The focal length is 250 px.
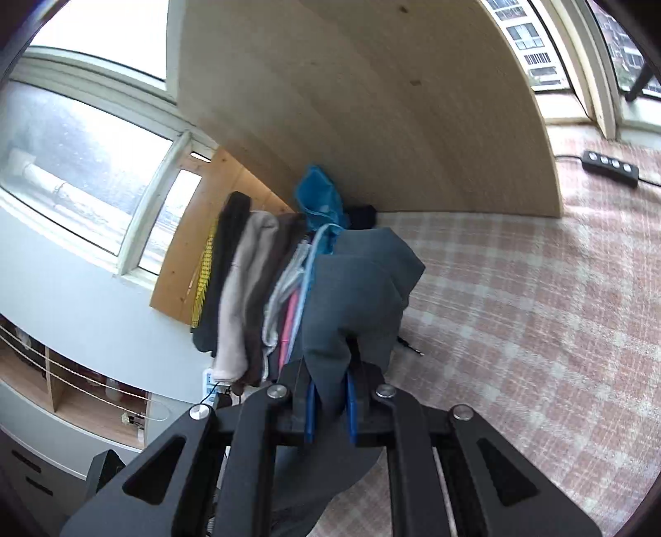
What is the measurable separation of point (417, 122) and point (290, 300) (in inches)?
11.21

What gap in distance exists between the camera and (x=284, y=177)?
0.483 metres

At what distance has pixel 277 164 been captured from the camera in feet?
1.477

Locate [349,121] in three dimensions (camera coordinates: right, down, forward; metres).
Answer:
(0.025, -0.185, 0.259)

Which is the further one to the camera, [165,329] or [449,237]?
[165,329]

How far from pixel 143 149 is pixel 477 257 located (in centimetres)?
85.6

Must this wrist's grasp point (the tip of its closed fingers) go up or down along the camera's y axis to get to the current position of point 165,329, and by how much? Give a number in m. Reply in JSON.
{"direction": "down", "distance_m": 0.099}

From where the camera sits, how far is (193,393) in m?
0.608

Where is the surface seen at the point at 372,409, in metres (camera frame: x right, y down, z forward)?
(0.014, 0.043, 0.074)

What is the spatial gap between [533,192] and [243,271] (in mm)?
372

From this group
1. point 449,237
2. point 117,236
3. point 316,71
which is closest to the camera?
point 316,71

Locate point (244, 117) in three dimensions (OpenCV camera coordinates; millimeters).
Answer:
(-139, -268, 347)

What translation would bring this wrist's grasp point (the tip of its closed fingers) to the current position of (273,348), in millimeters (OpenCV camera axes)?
(-81, 67, 230)

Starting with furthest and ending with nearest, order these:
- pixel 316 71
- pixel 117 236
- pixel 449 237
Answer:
pixel 117 236 > pixel 449 237 > pixel 316 71

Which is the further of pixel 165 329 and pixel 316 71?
pixel 165 329

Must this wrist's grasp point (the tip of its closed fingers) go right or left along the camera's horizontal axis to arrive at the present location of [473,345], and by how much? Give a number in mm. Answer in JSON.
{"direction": "right", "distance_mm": 149}

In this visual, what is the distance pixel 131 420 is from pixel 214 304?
77.5cm

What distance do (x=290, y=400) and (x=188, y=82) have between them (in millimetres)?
511

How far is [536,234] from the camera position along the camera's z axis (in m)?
0.201

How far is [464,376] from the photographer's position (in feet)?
0.720

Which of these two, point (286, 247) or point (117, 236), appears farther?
point (117, 236)

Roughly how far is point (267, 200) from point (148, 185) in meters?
0.358

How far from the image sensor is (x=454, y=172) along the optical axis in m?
0.241

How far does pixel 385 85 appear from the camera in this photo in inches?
7.30

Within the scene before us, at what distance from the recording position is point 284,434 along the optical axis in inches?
2.58

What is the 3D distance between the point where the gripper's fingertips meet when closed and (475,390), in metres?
0.179

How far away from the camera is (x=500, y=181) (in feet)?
0.680
